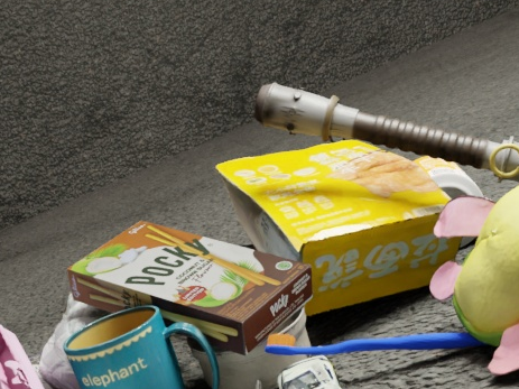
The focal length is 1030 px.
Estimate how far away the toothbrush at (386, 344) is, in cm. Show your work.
Opposite edges: (265, 348), (476, 339)
True size across the view ≈ 16.3 cm
Apparent size = √((476 - 265)² + (348 - 339)²) = 211 px
Distance = focal length × true size / apparent size = 1030 × 16.3 / 211 = 79.6 cm
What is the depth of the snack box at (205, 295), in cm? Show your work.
Opposite edges: (81, 258), (295, 317)
True size across the view ≈ 19.0 cm
Apparent size = √((295 - 81)² + (317 - 258)²) = 222 px
Distance = focal length × true size / apparent size = 1030 × 19.0 / 222 = 88.2 cm
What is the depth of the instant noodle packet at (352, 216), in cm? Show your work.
Opposite edges: (250, 242), (446, 193)
True size across the view ≈ 19.2 cm
Apparent size = √((446 - 250)² + (242 - 193)²) = 202 px
Distance = focal length × true size / apparent size = 1030 × 19.2 / 202 = 97.9 cm
